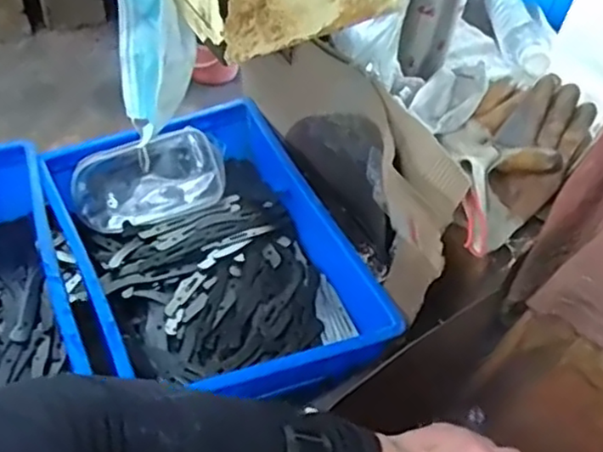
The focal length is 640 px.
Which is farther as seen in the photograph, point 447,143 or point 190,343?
point 190,343

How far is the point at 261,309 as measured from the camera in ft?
2.556

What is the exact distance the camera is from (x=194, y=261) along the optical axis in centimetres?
81.1

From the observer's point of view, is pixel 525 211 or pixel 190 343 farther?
pixel 190 343

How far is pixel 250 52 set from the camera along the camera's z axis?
1.767ft

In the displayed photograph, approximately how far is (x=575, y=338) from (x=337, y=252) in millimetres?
321

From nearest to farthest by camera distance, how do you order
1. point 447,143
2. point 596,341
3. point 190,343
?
1. point 596,341
2. point 447,143
3. point 190,343

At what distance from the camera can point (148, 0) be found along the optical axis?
1.913ft

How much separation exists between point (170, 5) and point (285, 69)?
0.261m

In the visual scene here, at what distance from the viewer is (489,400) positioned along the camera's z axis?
68.0 cm

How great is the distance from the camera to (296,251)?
0.837 m

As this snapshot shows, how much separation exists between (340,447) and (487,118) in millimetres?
391

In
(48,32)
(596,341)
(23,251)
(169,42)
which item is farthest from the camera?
(48,32)

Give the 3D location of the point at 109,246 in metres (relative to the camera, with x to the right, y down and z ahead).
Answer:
(-0.247, 0.027, 0.829)

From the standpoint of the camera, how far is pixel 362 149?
0.717 metres

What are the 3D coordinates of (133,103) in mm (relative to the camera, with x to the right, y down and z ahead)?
(-171, -125, 656)

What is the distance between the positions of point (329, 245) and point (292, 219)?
0.069m

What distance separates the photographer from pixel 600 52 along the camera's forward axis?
2.466ft

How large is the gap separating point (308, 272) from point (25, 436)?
0.542 m

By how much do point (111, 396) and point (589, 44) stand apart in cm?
67.3

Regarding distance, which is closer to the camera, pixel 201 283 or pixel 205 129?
pixel 201 283

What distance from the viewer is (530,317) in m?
0.581

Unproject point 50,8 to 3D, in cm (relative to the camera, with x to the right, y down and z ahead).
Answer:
(-76.0, -65.7, 195.3)
